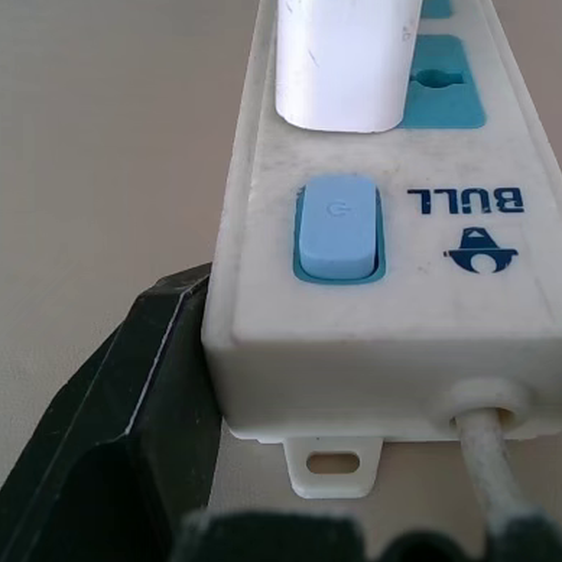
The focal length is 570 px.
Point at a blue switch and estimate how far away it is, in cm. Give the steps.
Position in the image: (335, 227)
Endpoints: (295, 228), (380, 228)
Size in the image = 380 - 295 = 85 px
True size ~ 1.2 cm
Distance from the camera = focal length * true size / size in the image = 570 * 1.2 / 85 = 8.0 cm
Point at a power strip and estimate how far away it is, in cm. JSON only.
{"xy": [409, 260], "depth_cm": 8.1}
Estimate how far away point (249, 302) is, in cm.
7.6
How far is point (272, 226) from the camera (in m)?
0.085
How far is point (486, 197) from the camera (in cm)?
9.0
